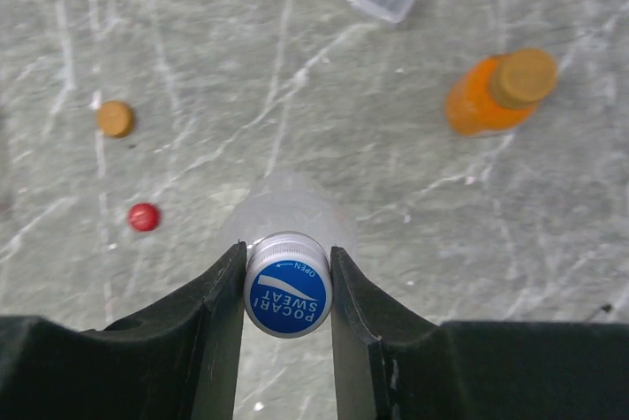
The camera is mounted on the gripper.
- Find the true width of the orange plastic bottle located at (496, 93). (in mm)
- 59 millimeters
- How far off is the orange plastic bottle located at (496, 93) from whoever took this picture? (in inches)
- 11.3 inches
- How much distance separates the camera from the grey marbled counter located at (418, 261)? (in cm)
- 40.2 centimeters
